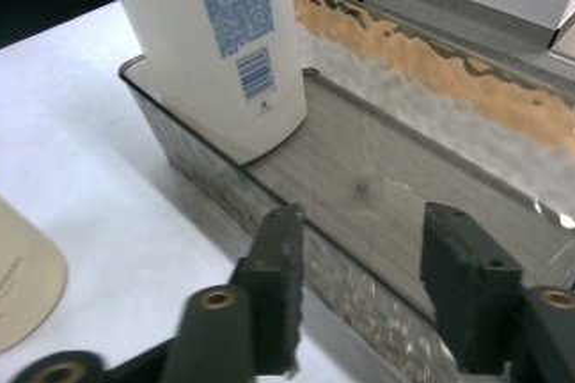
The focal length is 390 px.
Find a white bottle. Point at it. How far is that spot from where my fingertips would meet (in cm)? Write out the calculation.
Where the fingertips would meet: at (359, 234), depth ≈ 11.2 cm
White bottle: at (219, 43), depth ≈ 20.3 cm
Ahead = object depth − fingertip depth = 20.3 − 11.2 = 9.1 cm
Right of the fingertips ≈ -6.7 cm
Down from the fingertips ≈ -9.6 cm
Distance = √(ahead² + right² + down²) = √(9.1² + (-6.7)² + (-9.6)²) = 14.8 cm
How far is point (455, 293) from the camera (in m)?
0.081
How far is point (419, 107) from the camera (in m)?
0.281
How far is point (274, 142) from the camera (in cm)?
27.5
